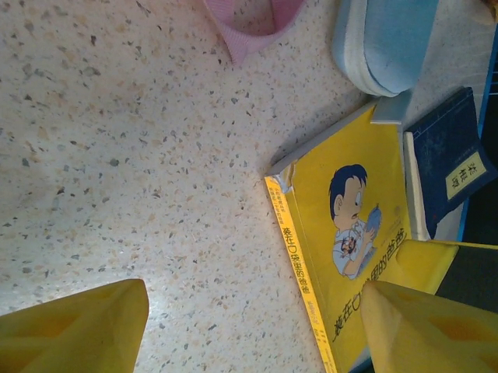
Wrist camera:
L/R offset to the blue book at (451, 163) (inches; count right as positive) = +9.6
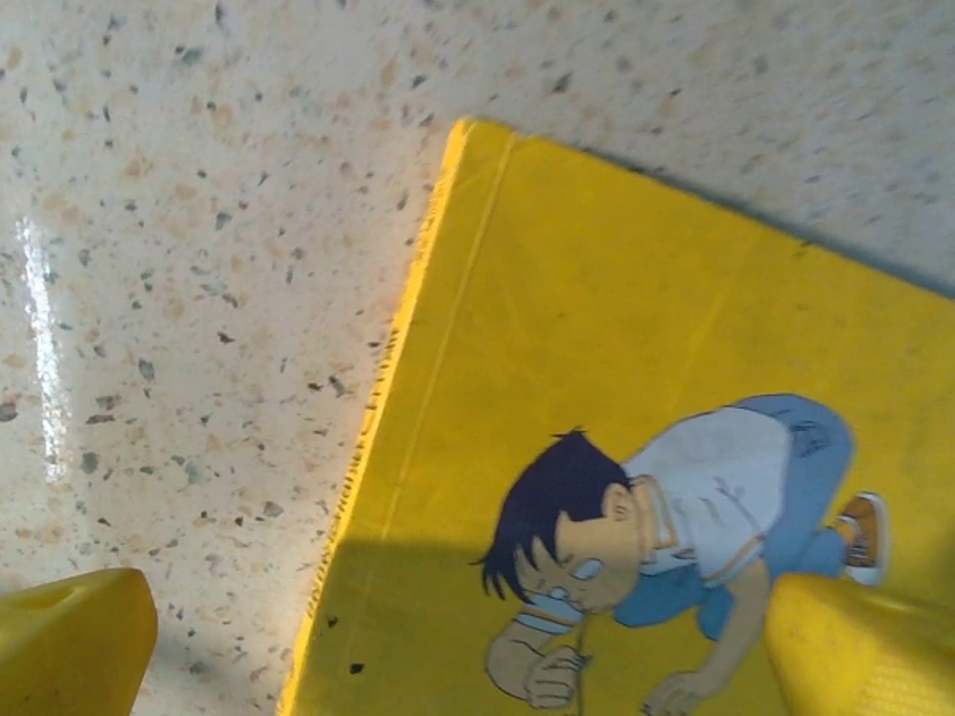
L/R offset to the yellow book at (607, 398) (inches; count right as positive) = +1.1
